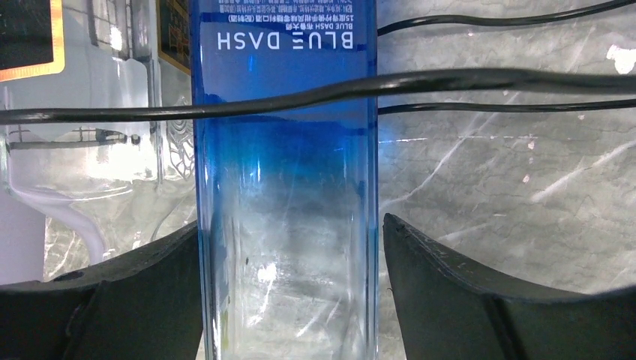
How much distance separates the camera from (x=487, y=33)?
0.15 meters

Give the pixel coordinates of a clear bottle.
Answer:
[90, 165]

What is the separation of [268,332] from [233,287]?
20 millimetres

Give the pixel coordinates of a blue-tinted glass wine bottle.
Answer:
[285,187]

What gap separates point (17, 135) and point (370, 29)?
136 mm

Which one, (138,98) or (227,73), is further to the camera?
(138,98)

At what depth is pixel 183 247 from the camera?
0.339 ft

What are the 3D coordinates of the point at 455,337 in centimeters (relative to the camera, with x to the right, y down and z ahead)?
(3.1, 3.4, 7.1)

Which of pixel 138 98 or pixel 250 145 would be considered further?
pixel 138 98

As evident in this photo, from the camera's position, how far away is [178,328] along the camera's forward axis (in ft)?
0.33

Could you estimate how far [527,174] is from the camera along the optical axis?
0.15 meters

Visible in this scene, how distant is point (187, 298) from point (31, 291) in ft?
0.19

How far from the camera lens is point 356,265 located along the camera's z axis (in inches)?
4.24

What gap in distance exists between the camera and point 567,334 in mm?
44

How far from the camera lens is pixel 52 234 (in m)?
0.25

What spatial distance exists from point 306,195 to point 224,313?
0.161 ft

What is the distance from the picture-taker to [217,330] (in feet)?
0.36

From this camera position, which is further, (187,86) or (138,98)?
(187,86)

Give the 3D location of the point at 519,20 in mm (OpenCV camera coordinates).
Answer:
(90, -72, 143)
